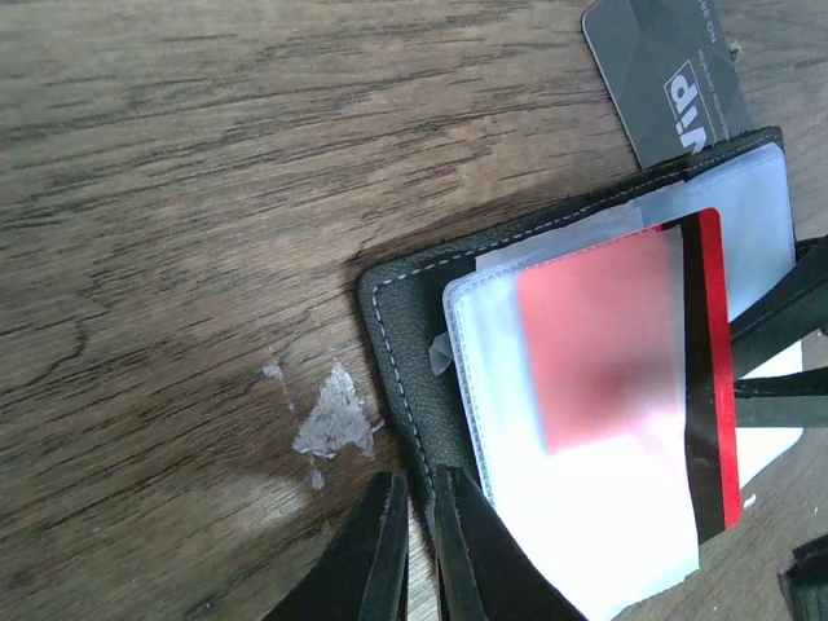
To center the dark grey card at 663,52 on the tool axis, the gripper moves 63 mm to the right and 79 mm up.
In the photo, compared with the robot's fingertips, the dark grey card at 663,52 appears higher.
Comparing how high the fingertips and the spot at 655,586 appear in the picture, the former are higher.
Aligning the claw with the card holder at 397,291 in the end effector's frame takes 4 mm to the left and 37 mm up.
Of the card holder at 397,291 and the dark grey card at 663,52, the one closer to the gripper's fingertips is the card holder.
